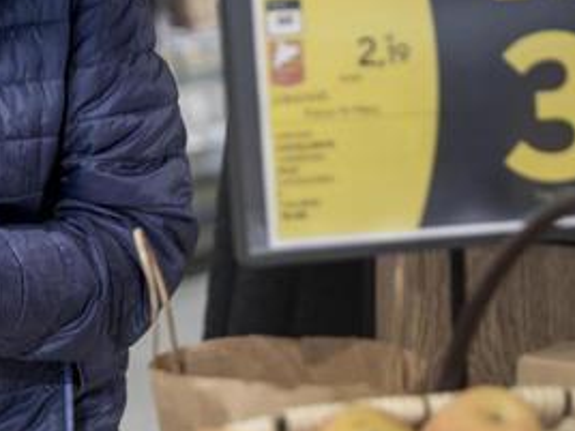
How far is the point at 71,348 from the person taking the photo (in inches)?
90.8

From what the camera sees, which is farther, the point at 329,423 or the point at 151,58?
the point at 151,58

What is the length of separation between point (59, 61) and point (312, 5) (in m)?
0.51

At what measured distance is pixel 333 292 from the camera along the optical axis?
3482 mm

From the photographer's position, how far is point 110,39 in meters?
2.34

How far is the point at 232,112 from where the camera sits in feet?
6.04

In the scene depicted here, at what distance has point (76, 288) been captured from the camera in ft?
7.41

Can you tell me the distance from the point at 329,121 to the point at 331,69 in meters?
0.04

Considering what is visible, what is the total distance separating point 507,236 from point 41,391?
2.16 ft

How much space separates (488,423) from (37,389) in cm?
78

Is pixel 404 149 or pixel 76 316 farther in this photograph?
pixel 76 316

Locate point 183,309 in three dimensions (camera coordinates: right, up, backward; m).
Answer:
(-0.34, -0.31, -7.51)

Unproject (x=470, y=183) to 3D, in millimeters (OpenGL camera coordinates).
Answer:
(149, 26, -1900)

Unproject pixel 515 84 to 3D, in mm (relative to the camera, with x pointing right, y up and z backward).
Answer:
(187, 107, -1905)

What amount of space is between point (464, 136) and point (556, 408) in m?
0.24

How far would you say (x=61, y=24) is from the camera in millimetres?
2312

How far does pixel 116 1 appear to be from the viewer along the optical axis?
2350 mm

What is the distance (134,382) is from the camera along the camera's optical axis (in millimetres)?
6430

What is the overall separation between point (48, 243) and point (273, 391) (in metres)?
0.39

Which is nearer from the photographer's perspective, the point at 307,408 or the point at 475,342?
the point at 307,408

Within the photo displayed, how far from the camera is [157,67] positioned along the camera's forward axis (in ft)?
7.91
